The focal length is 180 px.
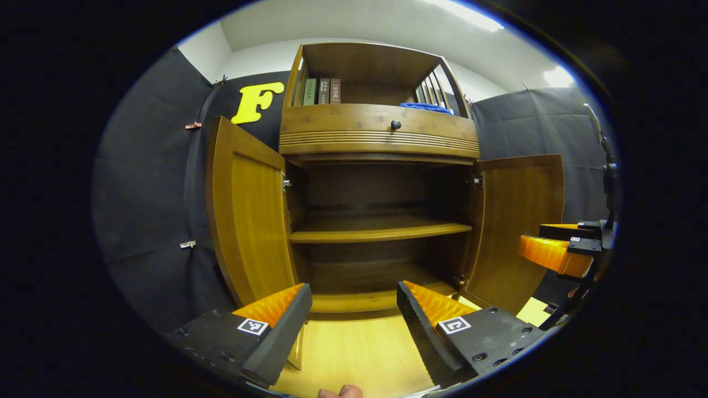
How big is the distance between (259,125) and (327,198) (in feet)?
1.835

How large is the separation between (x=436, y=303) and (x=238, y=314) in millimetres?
131

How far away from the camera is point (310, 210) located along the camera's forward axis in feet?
2.468

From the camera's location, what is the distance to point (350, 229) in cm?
50.2

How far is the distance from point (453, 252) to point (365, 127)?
0.560 metres

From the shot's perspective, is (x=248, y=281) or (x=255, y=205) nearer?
(x=248, y=281)

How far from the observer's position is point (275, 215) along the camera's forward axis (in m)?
0.320

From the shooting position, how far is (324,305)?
1.636ft

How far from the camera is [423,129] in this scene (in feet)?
1.298

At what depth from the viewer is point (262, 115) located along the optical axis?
722 mm

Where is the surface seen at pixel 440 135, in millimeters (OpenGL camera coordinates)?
(230, 202, -398)

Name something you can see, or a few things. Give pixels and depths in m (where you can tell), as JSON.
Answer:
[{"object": "blue cloth", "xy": [426, 107]}, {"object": "dark knob", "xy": [395, 125], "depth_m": 0.376}, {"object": "wooden shoe cabinet", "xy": [379, 146], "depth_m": 0.393}]

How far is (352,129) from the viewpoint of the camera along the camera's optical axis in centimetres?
38.6

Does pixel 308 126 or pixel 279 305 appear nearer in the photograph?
pixel 279 305

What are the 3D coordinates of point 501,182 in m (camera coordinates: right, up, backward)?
(0.374, 0.059, -0.325)

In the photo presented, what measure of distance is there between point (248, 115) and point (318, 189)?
0.613 m

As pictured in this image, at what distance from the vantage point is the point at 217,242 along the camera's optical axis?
122mm

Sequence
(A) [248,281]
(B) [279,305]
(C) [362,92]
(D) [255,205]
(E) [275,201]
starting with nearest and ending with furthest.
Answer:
(B) [279,305]
(A) [248,281]
(D) [255,205]
(E) [275,201]
(C) [362,92]
